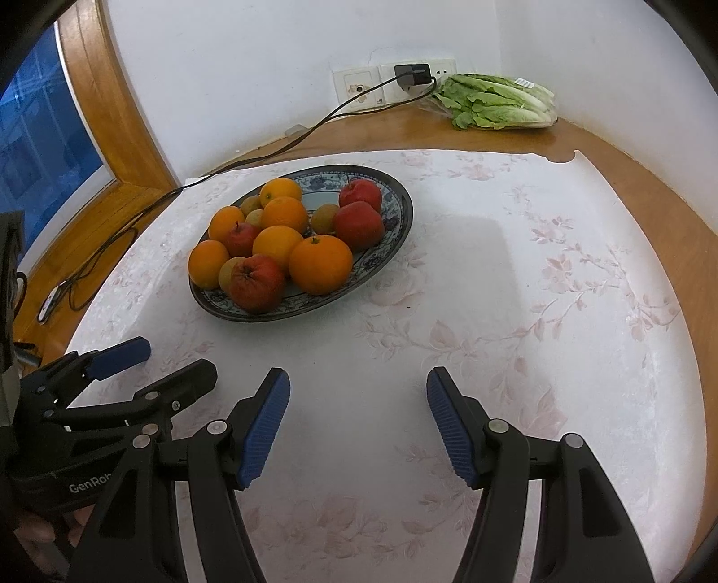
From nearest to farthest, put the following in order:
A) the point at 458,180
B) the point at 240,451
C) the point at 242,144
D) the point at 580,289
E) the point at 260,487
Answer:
the point at 240,451
the point at 260,487
the point at 580,289
the point at 458,180
the point at 242,144

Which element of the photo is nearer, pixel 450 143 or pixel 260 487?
pixel 260 487

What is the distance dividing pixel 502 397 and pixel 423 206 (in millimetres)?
155

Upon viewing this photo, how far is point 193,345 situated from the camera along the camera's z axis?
165 millimetres

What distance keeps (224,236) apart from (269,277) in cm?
9.2

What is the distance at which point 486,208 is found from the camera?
193 millimetres

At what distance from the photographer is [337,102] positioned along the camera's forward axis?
0.411 metres

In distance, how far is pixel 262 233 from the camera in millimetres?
165

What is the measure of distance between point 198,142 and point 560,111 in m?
0.710

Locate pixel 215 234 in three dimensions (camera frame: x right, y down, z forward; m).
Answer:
(-0.114, -0.054, 0.195)

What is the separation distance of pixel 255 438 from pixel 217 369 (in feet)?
0.314

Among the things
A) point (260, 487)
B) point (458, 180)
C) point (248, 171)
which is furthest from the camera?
point (248, 171)

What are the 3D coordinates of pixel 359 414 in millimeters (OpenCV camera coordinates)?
(0, 53, 122)

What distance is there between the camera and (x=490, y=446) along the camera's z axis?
6.5 cm

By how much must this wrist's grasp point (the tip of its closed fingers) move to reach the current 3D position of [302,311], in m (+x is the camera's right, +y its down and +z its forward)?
(-0.030, -0.031, 0.010)

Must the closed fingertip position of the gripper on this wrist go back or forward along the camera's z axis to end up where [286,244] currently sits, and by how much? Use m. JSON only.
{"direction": "forward", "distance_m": 0.029}

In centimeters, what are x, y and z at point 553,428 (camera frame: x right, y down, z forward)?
(9.1, 5.9, 9.6)

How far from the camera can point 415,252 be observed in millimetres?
177

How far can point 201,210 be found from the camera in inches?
11.49

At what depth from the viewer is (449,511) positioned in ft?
0.285

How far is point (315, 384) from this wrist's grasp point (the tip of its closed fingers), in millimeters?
25

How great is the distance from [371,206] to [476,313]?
98mm

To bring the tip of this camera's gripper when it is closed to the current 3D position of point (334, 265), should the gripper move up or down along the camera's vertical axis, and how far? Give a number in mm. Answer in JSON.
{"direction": "up", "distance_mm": 55}

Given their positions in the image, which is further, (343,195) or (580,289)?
(343,195)

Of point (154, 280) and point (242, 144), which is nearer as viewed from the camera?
point (154, 280)

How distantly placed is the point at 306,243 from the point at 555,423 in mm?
159

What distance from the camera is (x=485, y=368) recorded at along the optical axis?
0.402 feet
